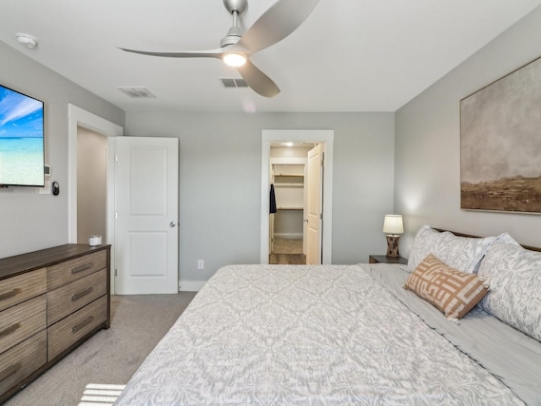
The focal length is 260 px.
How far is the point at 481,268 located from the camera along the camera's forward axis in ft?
4.91

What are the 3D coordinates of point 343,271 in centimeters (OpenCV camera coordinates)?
(64, 60, 227)

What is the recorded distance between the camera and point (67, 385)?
189cm

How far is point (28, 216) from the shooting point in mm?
2301

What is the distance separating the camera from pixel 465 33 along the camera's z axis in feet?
5.90

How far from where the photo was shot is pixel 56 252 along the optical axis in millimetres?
2306

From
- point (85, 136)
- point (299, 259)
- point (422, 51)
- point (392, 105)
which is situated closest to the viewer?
point (422, 51)

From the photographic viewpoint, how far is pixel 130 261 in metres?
3.59

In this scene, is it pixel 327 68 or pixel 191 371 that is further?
pixel 327 68

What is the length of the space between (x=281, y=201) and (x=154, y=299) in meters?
5.19

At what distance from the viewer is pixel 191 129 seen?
3.70 metres

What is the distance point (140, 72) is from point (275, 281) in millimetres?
2301

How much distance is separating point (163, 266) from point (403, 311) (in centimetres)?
307

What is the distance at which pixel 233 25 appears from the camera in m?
1.59

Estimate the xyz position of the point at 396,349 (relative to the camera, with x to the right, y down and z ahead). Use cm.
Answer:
(52, 61, 107)

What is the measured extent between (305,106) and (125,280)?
10.8 ft

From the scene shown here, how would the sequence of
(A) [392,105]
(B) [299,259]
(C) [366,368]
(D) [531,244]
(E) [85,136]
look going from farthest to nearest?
(B) [299,259], (E) [85,136], (A) [392,105], (D) [531,244], (C) [366,368]

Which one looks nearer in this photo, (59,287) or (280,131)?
(59,287)

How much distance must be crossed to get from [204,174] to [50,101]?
171cm

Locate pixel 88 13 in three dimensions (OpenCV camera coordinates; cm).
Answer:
(-116, -121, 174)

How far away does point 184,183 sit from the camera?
12.2ft

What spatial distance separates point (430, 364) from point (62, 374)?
8.05 ft
